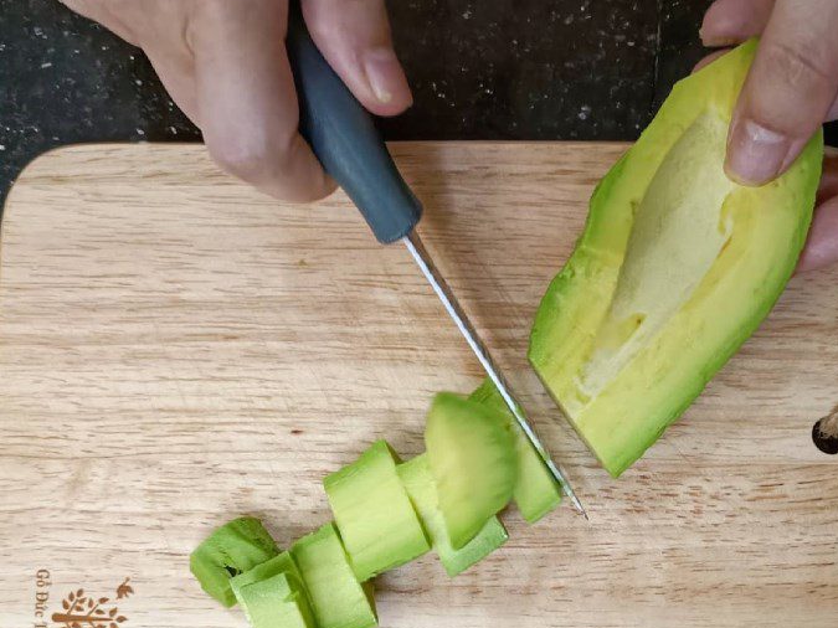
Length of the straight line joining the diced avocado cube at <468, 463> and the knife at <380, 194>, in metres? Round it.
0.08 m
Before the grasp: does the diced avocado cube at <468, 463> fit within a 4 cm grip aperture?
yes
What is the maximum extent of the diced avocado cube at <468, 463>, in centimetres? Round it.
Looks like 4 cm.
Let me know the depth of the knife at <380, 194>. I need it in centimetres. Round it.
I'd say 38 cm.
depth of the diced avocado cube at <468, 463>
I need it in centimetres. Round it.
Looks like 41 cm.
